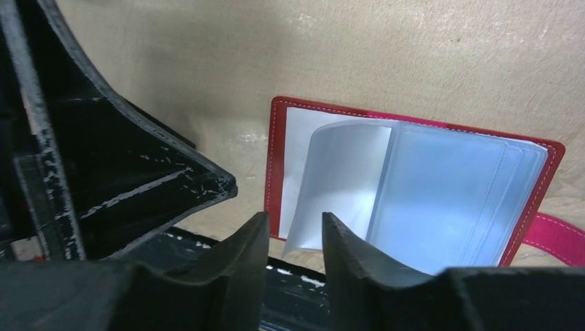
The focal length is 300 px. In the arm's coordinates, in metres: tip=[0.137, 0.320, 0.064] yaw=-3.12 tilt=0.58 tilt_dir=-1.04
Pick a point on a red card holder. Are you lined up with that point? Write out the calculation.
Red card holder: at (541, 230)
Going straight down, the gripper lands at: (319, 186)
Offset right in the picture ~ 0.131 m
Offset up in the picture ~ -0.017 m
Picture right, in the arm's axes = (cos(yaw), sin(yaw)) = (cos(-3.12), sin(-3.12)) = (-1.000, -0.022)
Picture up, in the arm's axes = (-sin(yaw), cos(yaw)) = (0.022, -1.000)
Move = offset right * picture right + offset up * picture up = 0.131 * (-1.000, -0.022) + (-0.017) * (0.022, -1.000) = (-0.131, 0.014) m
Goal = tip + move = (0.137, 0.320) + (-0.131, 0.014) = (0.006, 0.334) m
Distance to move = sqrt((-0.131)**2 + 0.014**2) = 0.132 m
Lined up (within 0.02 m)? 0.132 >= 0.02, so no
